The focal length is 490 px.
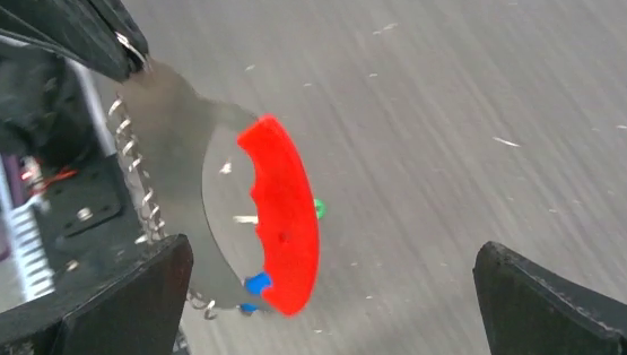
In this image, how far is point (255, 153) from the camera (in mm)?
186

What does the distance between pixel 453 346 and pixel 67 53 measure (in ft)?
1.272

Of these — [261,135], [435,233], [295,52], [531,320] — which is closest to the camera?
[531,320]

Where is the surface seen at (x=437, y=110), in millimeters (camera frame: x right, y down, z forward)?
(134, -72, 518)

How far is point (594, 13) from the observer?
543mm

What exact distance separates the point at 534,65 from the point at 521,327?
1.603 feet

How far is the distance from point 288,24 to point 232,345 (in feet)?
1.171

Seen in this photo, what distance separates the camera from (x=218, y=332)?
0.459m

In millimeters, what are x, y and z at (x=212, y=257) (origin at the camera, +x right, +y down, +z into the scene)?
(-49, 40, 244)

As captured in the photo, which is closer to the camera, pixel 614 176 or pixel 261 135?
pixel 261 135

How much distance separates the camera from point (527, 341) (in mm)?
106

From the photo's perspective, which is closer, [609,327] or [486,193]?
[609,327]

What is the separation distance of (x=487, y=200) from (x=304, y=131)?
0.661ft

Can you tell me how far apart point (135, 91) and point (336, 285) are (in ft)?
1.044

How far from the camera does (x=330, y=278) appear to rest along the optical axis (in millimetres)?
467

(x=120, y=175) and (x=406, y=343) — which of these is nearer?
(x=406, y=343)

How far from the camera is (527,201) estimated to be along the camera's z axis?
18.72 inches

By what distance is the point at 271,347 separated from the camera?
450mm

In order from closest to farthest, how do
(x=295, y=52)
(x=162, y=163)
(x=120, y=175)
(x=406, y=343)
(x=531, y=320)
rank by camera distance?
(x=531, y=320) → (x=162, y=163) → (x=406, y=343) → (x=120, y=175) → (x=295, y=52)

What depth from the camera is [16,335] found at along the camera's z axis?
77 mm

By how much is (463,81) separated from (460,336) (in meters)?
0.267

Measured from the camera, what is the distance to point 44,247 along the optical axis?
501 millimetres

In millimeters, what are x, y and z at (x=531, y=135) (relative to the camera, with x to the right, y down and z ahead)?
(228, -44, 499)
